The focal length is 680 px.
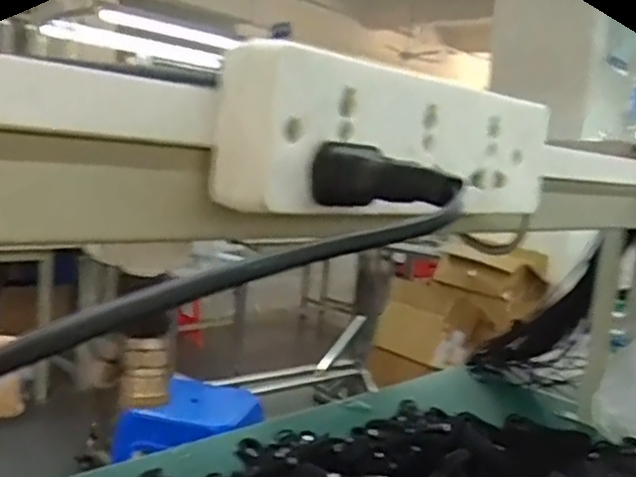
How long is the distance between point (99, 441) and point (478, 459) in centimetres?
226.9

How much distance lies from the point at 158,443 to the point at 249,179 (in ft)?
5.31

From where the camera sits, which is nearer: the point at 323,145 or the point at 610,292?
the point at 323,145

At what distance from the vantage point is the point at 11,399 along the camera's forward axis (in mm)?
665

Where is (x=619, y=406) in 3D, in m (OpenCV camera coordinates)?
(0.522, 0.291, 1.169)

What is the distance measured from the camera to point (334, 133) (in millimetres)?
217

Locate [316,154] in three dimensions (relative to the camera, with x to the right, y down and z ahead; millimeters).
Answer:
(0, -26, 212)

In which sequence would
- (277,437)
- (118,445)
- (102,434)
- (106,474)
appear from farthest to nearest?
(102,434) > (118,445) > (277,437) > (106,474)

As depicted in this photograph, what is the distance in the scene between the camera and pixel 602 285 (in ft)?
4.55

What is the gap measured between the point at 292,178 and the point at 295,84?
2.8 cm

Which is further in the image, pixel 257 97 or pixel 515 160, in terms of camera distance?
pixel 515 160

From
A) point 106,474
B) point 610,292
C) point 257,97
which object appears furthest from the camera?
point 610,292

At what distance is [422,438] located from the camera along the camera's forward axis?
2.752 feet

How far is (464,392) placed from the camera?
149.1 centimetres

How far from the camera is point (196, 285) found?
0.14 m

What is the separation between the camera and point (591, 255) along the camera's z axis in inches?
53.28

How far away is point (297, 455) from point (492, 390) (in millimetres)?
772

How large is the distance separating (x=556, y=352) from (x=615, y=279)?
238mm

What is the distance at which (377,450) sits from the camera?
833 mm

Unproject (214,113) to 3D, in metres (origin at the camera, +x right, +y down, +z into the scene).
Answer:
(-0.033, -0.039, 0.213)

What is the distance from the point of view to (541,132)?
0.996ft

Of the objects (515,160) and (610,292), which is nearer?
(515,160)
